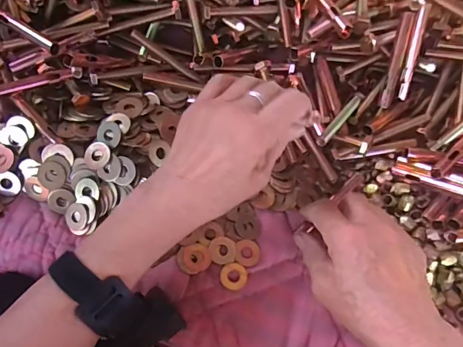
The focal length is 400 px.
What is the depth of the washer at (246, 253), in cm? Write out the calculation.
Edges: (248, 239), (248, 268)
True span ≈ 2.6 cm
Span in pixels = 268 − 239 = 29 px
Distance from the camera = focal length × true span ÷ span in pixels = 400 × 2.6 ÷ 29 = 35.9 cm
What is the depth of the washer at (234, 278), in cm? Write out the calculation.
Edges: (234, 262), (234, 291)
True span ≈ 2.6 cm
Span in pixels = 291 − 262 = 29 px
Distance from the camera = focal length × true span ÷ span in pixels = 400 × 2.6 ÷ 29 = 35.9 cm
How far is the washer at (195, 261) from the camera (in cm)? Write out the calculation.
Edges: (176, 259), (211, 259)
True span ≈ 3.1 cm
Span in pixels = 211 − 176 = 35 px
Distance from the camera = focal length × true span ÷ span in pixels = 400 × 3.1 ÷ 35 = 35.4 cm
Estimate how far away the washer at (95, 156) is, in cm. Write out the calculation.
Edges: (97, 141), (97, 170)
True span ≈ 2.6 cm
Span in pixels = 170 − 141 = 29 px
Distance from the camera = focal length × true span ÷ span in pixels = 400 × 2.6 ÷ 29 = 35.9 cm
